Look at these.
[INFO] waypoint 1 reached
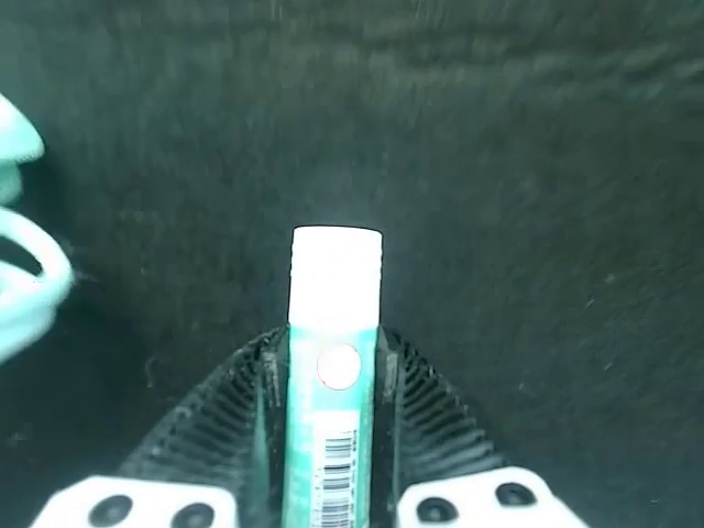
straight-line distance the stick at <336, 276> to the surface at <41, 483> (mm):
162
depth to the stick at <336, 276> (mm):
118
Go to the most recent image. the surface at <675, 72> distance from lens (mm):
163
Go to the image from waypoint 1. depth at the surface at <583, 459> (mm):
188
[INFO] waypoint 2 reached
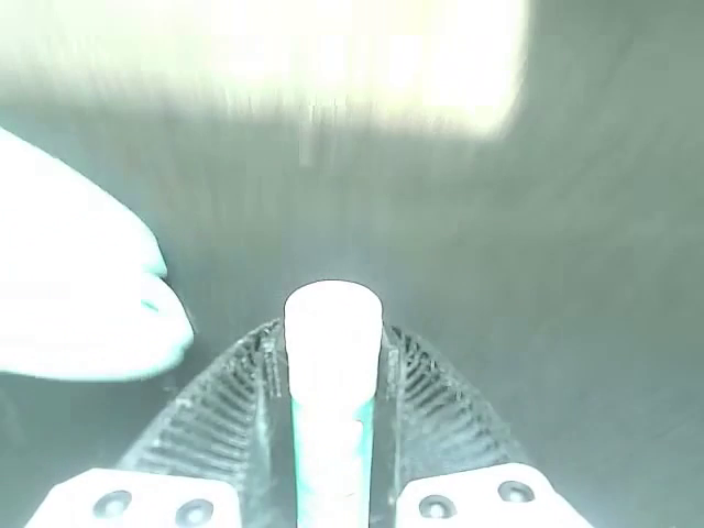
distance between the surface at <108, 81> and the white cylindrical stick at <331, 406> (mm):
198
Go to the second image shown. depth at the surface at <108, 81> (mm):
235
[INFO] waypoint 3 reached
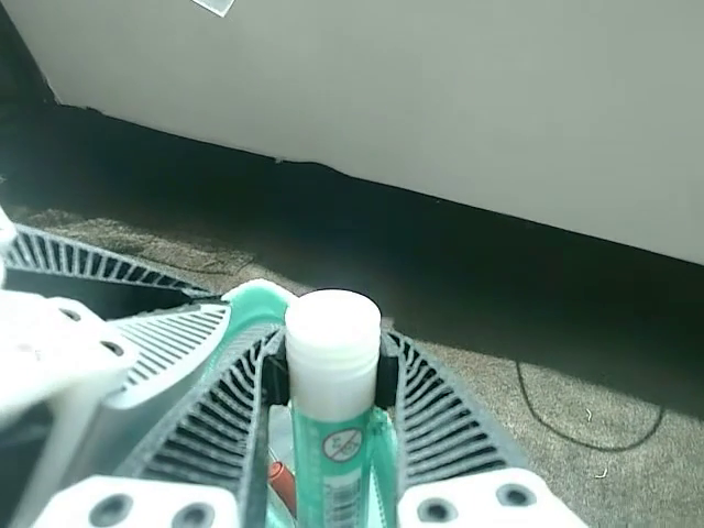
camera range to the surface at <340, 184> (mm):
529
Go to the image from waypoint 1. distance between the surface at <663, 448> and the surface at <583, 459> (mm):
30
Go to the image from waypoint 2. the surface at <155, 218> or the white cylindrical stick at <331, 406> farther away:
surface at <155, 218>
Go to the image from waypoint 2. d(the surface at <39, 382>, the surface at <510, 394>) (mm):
222
